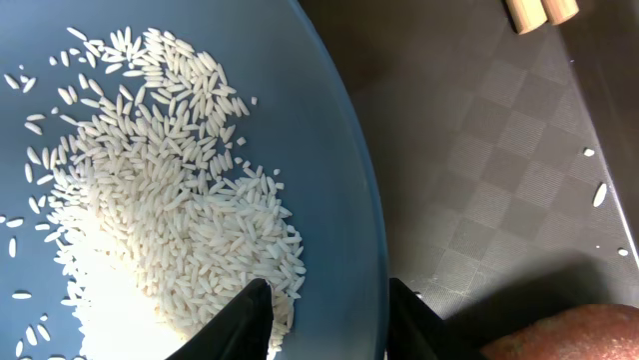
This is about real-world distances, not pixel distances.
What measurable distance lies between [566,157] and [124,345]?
16.5 cm

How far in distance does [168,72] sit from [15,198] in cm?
7.4

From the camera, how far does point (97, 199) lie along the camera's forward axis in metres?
0.11

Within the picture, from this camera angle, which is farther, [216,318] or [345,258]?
[345,258]

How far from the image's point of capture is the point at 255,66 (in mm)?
100

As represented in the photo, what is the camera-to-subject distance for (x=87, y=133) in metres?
0.11

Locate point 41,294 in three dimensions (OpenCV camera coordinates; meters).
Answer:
(-0.104, 0.042, 0.119)

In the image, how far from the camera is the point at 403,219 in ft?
0.36

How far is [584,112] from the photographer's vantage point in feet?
0.33

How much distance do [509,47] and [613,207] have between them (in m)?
0.06

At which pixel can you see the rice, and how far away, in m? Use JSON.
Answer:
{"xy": [171, 201], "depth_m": 0.108}

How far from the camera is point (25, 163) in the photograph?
0.373ft

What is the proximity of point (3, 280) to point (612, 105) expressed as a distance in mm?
216

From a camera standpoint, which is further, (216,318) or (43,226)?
(43,226)

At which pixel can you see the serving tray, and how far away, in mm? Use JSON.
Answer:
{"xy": [479, 150], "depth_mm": 104}

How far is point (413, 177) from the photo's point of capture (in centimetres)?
10.7

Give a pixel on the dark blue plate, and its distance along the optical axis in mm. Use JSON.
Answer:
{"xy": [301, 60], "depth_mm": 93}

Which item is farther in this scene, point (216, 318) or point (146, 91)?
point (146, 91)

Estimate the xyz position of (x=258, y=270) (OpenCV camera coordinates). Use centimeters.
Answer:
(-2.1, 3.0, 10.7)

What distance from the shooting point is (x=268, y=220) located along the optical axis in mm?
106
